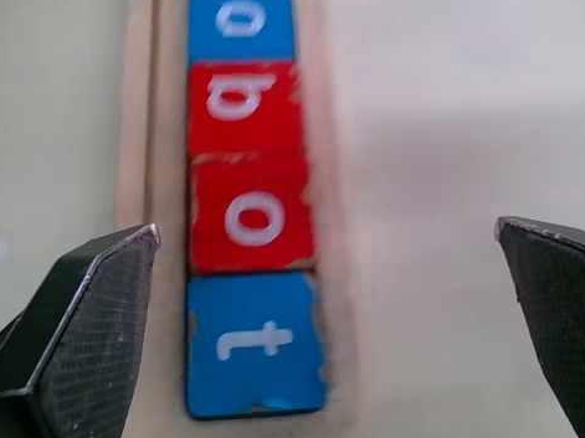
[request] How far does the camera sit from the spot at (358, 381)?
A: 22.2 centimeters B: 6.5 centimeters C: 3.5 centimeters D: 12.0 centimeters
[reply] D
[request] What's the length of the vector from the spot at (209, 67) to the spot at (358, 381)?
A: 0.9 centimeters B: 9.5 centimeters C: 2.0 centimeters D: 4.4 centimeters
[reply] B
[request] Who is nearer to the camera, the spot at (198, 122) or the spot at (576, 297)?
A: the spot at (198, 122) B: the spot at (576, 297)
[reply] B
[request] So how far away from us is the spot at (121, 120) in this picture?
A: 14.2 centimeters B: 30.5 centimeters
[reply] A
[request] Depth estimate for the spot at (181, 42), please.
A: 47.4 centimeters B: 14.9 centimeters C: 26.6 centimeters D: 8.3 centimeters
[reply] B
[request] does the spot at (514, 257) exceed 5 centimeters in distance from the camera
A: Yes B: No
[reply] A
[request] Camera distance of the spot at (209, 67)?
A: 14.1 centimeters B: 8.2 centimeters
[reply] A
